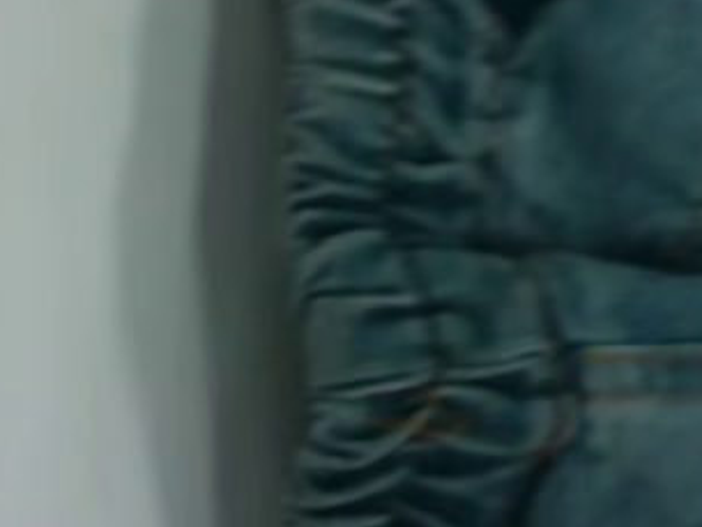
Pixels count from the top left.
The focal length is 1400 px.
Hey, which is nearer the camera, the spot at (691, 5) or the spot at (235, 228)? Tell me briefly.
It's the spot at (235, 228).
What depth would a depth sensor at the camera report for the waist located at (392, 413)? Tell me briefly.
0.222 metres, roughly.
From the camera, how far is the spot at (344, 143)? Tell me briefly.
Looks like 0.226 metres.
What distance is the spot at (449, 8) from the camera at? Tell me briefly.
It's roughly 0.242 metres from the lens.
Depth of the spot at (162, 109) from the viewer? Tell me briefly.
I'd say 0.211 metres.
